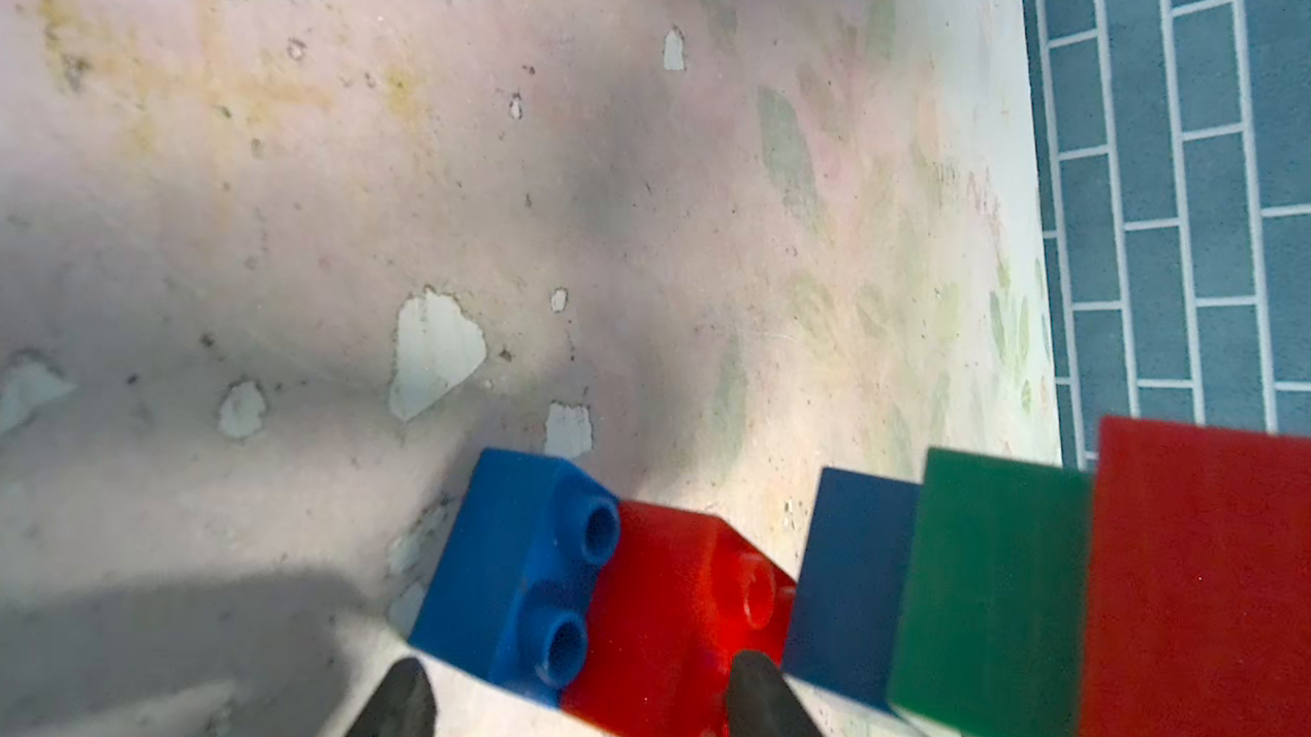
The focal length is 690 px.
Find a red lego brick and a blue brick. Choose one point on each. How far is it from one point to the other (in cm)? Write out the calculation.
Red lego brick: pixel (691, 602), depth: about 9.9 cm
Blue brick: pixel (532, 542), depth: about 10.0 cm
Gap in the image plane: about 2.4 cm
Depth gap = 10.0 - 9.9 = 0.1 cm
Total distance = sqrt(gap in the image plane^2 + depth gap^2) = sqrt(2.4^2 + 0.1^2) = 2.4 cm
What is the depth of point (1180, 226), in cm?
57.7
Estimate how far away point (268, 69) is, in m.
0.091
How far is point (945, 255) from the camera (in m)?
0.327
